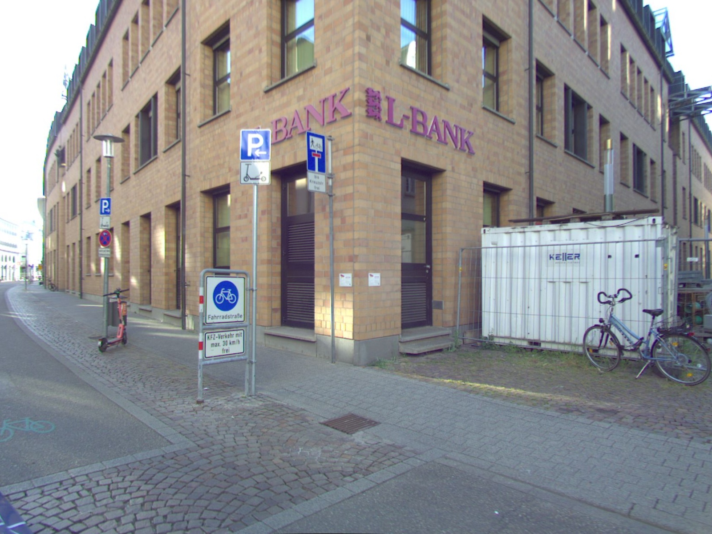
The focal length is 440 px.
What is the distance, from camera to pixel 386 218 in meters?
7.72

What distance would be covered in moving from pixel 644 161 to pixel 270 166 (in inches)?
920

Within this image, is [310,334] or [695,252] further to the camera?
[310,334]

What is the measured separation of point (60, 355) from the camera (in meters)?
8.31

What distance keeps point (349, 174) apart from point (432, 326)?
11.9 feet

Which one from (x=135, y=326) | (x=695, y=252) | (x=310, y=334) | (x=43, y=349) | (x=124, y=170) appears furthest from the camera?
(x=124, y=170)

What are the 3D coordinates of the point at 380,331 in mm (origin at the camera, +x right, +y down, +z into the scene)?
(412, 1054, 7534)

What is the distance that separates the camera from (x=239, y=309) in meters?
5.67

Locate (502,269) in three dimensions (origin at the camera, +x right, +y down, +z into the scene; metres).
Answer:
(2.88, 0.05, 8.92)

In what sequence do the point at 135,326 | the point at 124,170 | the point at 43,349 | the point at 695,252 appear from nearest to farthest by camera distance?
the point at 695,252 → the point at 43,349 → the point at 135,326 → the point at 124,170

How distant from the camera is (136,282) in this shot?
16.1m

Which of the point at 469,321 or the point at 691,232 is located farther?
the point at 469,321

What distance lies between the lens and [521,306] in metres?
8.72

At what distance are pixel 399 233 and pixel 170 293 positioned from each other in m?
8.72

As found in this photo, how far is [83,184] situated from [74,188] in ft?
13.4

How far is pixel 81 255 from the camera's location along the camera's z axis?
89.6 feet

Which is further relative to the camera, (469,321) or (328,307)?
(469,321)

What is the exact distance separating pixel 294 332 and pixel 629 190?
59.1 feet

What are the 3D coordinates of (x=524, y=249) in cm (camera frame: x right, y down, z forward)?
(322, -32, 868)

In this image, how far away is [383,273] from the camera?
7.67 meters

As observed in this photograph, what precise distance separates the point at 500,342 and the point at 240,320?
547 cm

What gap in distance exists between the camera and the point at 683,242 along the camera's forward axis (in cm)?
672

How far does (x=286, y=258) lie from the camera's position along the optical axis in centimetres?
918
